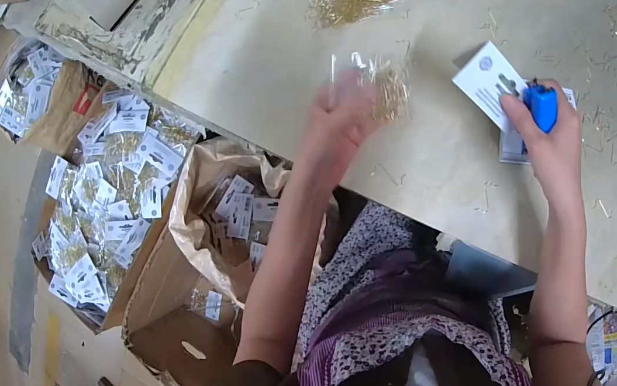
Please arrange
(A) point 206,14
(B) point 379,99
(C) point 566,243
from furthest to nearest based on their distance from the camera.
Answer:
1. (A) point 206,14
2. (B) point 379,99
3. (C) point 566,243

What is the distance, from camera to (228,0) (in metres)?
0.453

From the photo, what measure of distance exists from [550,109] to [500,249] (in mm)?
193

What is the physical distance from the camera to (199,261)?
64.6 cm

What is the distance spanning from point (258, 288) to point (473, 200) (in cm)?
27.1

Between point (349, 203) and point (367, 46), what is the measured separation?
34.3 centimetres

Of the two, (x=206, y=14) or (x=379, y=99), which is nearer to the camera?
(x=379, y=99)

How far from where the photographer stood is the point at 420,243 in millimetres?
599

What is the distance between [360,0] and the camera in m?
0.407

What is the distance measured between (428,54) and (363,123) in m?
0.140

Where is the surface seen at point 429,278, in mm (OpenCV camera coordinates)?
(188, 137, 533)

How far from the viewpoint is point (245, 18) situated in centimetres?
44.7

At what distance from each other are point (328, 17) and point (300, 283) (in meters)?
0.328

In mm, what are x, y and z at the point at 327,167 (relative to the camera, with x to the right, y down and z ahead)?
(20, -26, 368)

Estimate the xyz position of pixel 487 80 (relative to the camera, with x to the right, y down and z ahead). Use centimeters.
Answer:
(15.7, -9.9, 27.7)

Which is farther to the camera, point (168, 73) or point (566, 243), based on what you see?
point (168, 73)

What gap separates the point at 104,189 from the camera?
0.710 meters

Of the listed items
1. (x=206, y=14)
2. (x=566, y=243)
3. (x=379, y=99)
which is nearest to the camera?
(x=566, y=243)

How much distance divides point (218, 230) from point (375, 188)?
1.663 feet

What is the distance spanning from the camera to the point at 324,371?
0.945ft

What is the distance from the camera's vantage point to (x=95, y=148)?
0.730m

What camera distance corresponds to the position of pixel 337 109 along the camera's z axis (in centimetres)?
36.6
